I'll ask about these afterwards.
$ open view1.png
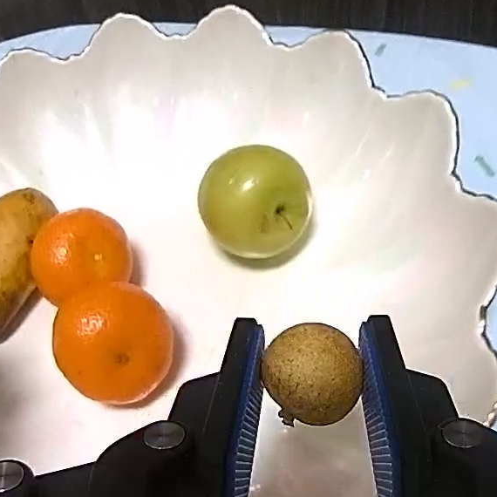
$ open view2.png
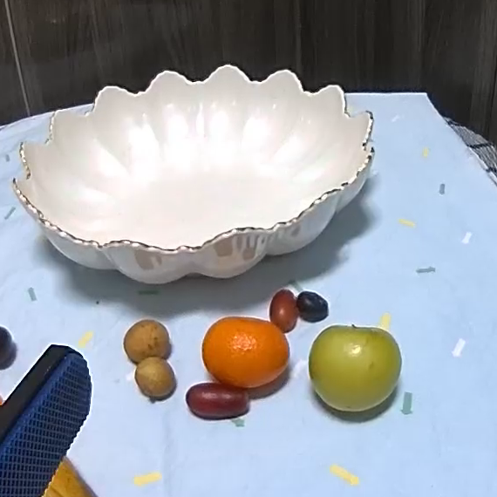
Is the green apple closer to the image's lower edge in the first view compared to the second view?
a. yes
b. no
b.
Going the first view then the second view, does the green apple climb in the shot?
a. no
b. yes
a.
